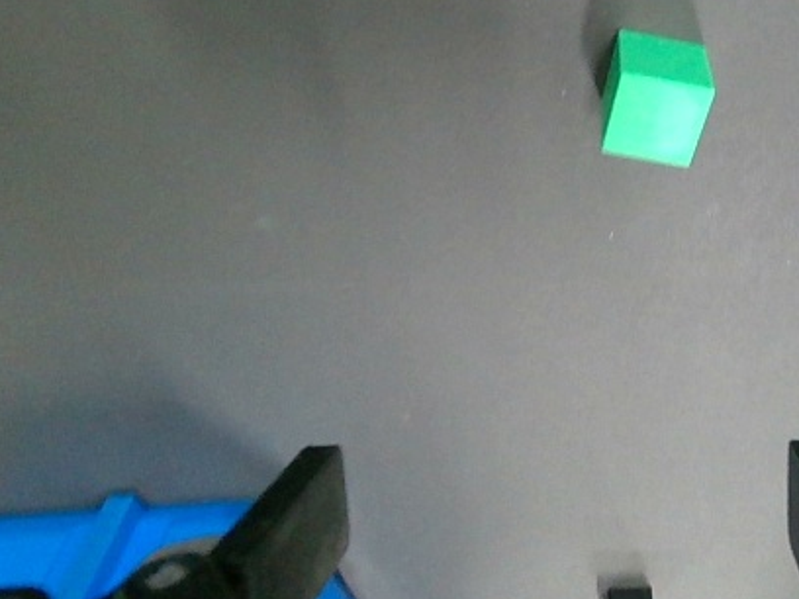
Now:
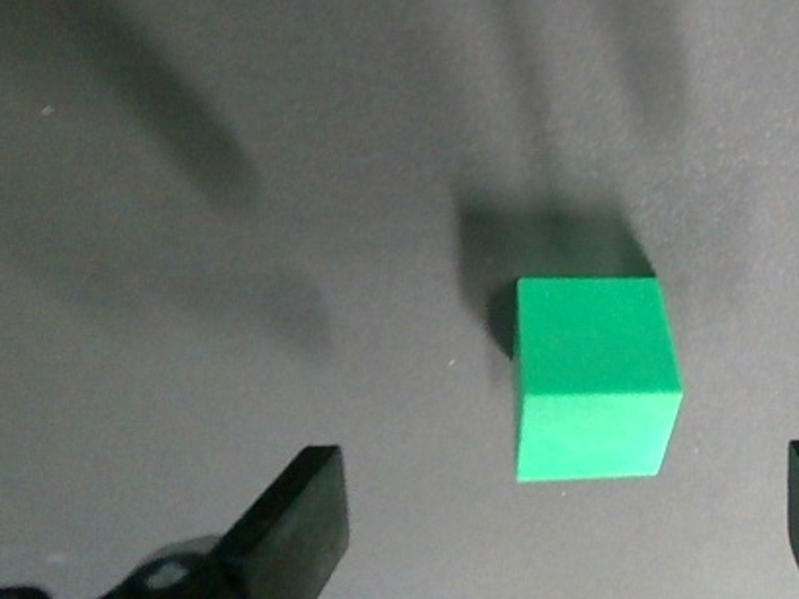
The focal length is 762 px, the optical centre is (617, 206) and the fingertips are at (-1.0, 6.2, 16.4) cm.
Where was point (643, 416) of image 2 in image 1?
[687, 106]
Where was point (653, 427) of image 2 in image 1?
[692, 119]
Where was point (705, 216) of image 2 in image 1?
out of view
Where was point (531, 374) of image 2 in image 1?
[625, 66]
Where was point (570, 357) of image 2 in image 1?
[648, 59]
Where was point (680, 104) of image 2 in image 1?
out of view
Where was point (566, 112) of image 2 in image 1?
out of view
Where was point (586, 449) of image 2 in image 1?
[649, 129]
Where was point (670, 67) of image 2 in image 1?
out of view
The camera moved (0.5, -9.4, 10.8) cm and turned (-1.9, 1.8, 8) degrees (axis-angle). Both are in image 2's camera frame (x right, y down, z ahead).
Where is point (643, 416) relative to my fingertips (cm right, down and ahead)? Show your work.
In image 1: (687, 106)
Lens distortion: small
Corrected for the turn = (687, 106) rotated by (1.9, -1.8, -8) degrees = (647, 73)
Shift in y = 73 - 416 = -343 px
Pixels from centre = 73 - 206 = -133 px
Depth = (focal length * move down - pixels from centre * move ahead) / shift = (762 * (-9.4) - (-133) * 10.8) / (-343) = (-7162.8 - (-1436.4)) / (-343) = -5726.4 / (-343) = 16.7 cm
Right of the camera = (x - centre x) * depth / focal length = (643 - 617) * 16.7 / 762 = 0.6 cm
Down from the camera = (y - centre y) * depth / focal length = (416 - 206) * 16.7 / 762 = 4.6 cm
From the fingertips = (right, down, depth) - fingertips = (0.6, 4.6, 16.7) - (-1.0, 6.2, 16.4) = (1.6, -1.6, 0.3) cm
Would the fingertips close on that exact spot? maybe
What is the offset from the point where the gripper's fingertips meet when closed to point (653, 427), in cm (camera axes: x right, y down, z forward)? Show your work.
In image 1: (692, 119)
Lens distortion: small
Corrected for the turn = (692, 119) rotated by (1.9, -1.8, -8) degrees = (654, 86)
Shift in y = 86 - 427 = -341 px
Pixels from centre = 86 - 206 = -120 px
Depth = (focal length * move down - pixels from centre * move ahead) / shift = (762 * (-9.4) - (-120) * 10.8) / (-341) = (-7162.8 - (-1296)) / (-341) = -5866.8 / (-341) = 17.2 cm
Right of the camera = (x - centre x) * depth / focal length = (653 - 617) * 17.2 / 762 = 0.8 cm
Down from the camera = (y - centre y) * depth / focal length = (427 - 206) * 17.2 / 762 = 5.0 cm
From the fingertips = (right, down, depth) - fingertips = (0.8, 5.0, 17.2) - (-1.0, 6.2, 16.4) = (1.8, -1.2, 0.8) cm
Would the fingertips close on that exact spot? maybe
